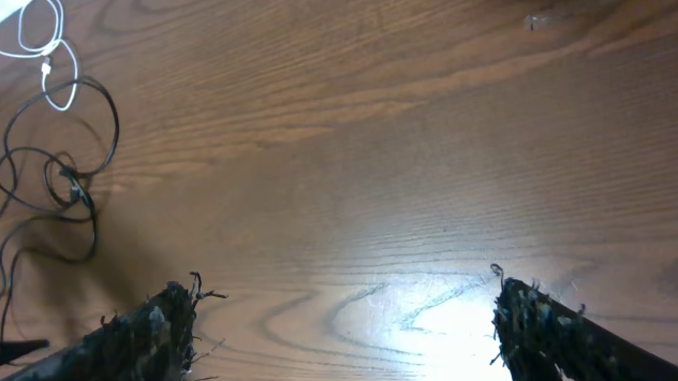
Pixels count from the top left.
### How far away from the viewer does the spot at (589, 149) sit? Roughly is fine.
roughly 30 centimeters

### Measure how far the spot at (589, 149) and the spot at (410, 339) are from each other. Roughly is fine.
roughly 25 centimeters

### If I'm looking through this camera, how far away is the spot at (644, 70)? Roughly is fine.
roughly 28 centimeters

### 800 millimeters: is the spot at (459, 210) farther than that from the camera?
no

